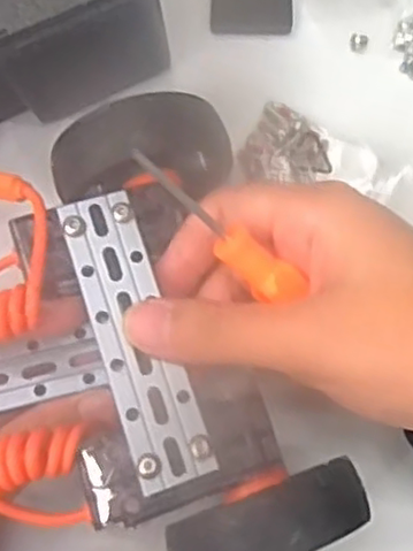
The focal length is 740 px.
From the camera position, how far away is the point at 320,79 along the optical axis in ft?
1.08

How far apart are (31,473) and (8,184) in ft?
0.32

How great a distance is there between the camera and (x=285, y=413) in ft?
0.94

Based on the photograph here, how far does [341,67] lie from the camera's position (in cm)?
32.8

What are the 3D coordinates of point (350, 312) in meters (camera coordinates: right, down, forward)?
(0.041, 0.010, 0.206)

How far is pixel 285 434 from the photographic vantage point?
0.918ft

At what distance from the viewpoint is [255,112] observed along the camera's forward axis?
0.32m

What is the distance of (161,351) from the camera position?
0.753ft

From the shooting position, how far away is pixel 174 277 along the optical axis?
0.25 m

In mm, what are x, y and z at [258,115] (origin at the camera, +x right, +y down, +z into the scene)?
(23, -70, 322)

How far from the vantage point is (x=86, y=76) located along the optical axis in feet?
1.01

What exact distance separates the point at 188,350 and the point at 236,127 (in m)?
0.13

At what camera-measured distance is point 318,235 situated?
0.22 meters

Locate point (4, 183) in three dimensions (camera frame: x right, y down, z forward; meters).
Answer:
(-0.068, -0.032, 0.265)

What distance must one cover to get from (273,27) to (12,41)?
0.12 m
